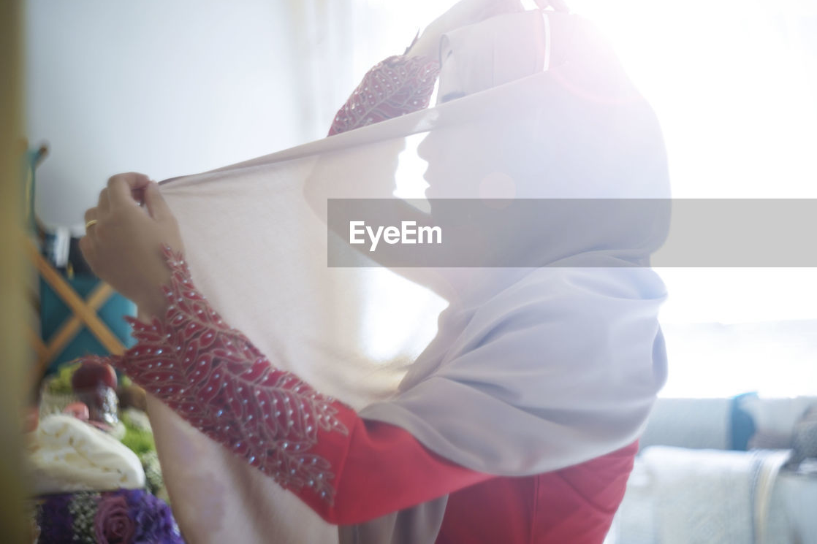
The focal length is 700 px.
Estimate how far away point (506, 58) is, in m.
0.72
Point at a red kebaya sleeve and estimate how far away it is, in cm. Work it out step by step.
Pixel: (280, 416)
Edge pixels: (129, 320), (427, 500)
Apparent size = sqrt((427 - 129)**2 + (500 - 320)**2) = 348 px
Real size ~ 24.2 cm
Distance = focal length * real size / apparent size = 700 * 24.2 / 348 = 48.7 cm
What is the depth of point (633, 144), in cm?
65.8
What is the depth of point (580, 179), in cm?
64.2
